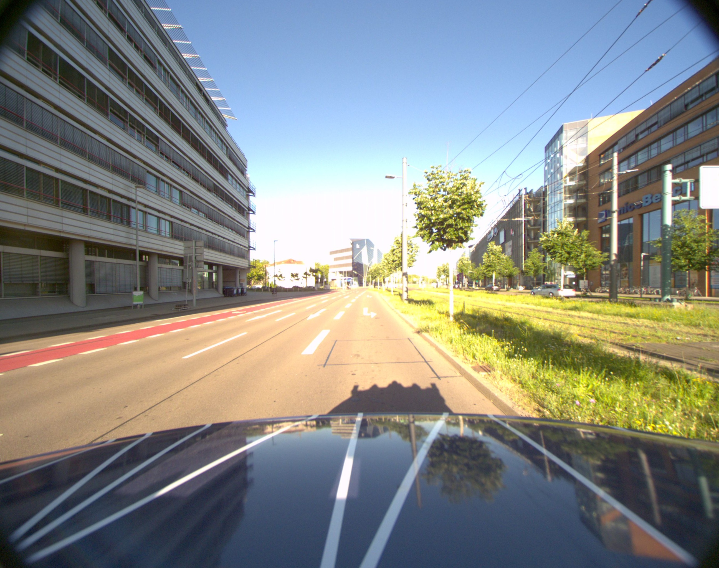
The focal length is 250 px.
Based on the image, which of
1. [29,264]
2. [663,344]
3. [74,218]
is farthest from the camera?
[74,218]

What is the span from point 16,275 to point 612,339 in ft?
82.6

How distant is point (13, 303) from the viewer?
39.7 ft

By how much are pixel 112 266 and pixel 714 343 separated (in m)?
29.4

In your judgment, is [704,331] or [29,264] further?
[29,264]

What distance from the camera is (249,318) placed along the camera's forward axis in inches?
550

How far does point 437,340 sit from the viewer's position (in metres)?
6.58

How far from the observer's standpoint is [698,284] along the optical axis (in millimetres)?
26291

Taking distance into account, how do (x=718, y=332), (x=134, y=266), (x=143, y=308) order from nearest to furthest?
(x=718, y=332) < (x=143, y=308) < (x=134, y=266)

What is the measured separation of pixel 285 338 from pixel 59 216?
50.0 feet

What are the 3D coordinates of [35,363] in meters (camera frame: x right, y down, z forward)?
(-8.12, 1.90, 6.29)

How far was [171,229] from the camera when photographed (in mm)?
22241

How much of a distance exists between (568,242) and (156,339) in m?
25.7

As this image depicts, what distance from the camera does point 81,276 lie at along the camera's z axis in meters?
14.7

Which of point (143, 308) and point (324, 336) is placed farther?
point (143, 308)

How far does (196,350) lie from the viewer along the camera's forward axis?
275 inches

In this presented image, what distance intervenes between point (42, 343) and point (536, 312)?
21.9 meters

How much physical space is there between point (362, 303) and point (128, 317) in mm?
15036

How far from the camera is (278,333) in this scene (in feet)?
30.0

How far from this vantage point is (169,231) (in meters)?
22.1

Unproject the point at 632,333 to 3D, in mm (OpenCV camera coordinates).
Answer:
(9549, 1623, 8868)

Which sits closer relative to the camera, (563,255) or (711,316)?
(711,316)

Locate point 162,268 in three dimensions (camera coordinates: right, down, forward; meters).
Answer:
(-17.64, -1.65, 22.49)
